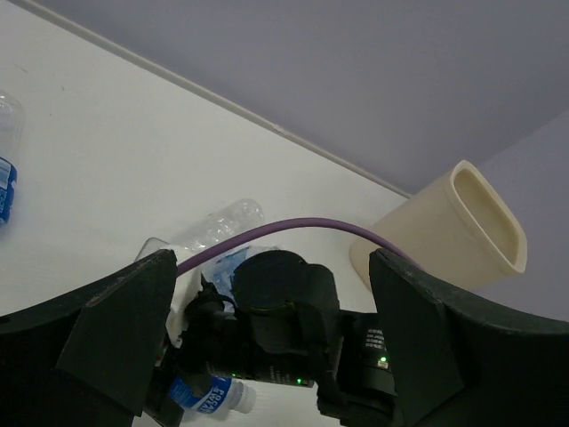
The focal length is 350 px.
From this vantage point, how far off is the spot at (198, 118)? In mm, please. It's roughly 672 millimeters from the lens.
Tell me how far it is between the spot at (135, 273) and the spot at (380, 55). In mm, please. Straight line: 722 millimeters.
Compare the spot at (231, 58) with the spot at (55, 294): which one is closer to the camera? The spot at (55, 294).
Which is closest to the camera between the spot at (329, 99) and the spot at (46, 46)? The spot at (46, 46) sits closer.
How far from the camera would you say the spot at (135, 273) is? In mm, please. 114 millimeters.
